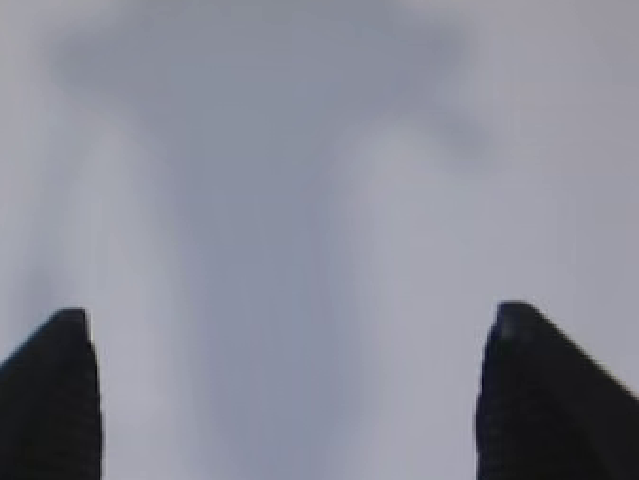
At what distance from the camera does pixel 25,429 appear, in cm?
Depth: 9.0 centimeters.
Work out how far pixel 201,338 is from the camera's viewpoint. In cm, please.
I'd estimate 39.2 centimeters.
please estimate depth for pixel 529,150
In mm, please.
I'd estimate 412 millimeters.
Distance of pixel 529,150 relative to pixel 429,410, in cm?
It's about 12.0 centimeters.
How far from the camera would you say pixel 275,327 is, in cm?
Approximately 39.6 centimeters.
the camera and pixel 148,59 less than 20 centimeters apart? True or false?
false
